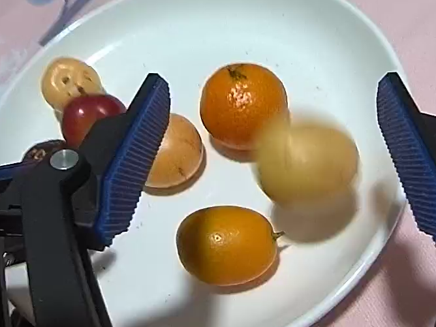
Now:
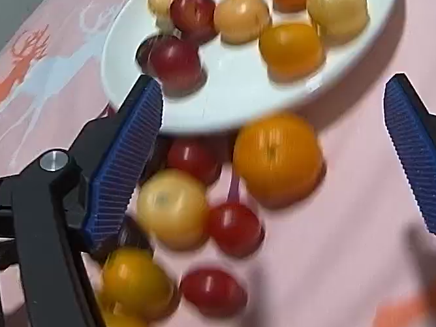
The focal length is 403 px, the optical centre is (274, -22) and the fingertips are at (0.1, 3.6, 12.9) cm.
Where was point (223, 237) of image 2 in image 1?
out of view
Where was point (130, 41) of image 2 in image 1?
[16, 136]
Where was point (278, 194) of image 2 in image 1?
out of view
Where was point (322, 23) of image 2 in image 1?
[279, 198]
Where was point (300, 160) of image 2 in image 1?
out of view
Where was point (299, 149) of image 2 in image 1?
out of view
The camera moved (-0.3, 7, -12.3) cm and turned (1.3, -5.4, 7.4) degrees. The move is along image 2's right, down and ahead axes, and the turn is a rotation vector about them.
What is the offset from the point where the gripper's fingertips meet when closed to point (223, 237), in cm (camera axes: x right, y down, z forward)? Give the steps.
Match in image 1: out of view, so can't triangulate
Depth ≈ 16.9 cm
Right of the camera ≈ -2.6 cm
Down from the camera ≈ 12.9 cm
Offset = (right, down, depth) − fingertips = (-2.6, 12.9, 16.9) − (0.1, 3.6, 12.9) = (-2.7, 9.3, 4.0) cm
If I closed now, would that point be between the fingertips? no
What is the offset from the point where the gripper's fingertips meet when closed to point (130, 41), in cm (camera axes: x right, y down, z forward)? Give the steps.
Match in image 1: (16, 136)
Lens distortion: too large to triangulate
Depth ≈ 35.1 cm
Right of the camera ≈ -13.3 cm
Down from the camera ≈ 5.8 cm
Offset = (right, down, depth) − fingertips = (-13.3, 5.8, 35.1) − (0.1, 3.6, 12.9) = (-13.4, 2.2, 22.2) cm
If I closed now, would that point be between the fingertips? no
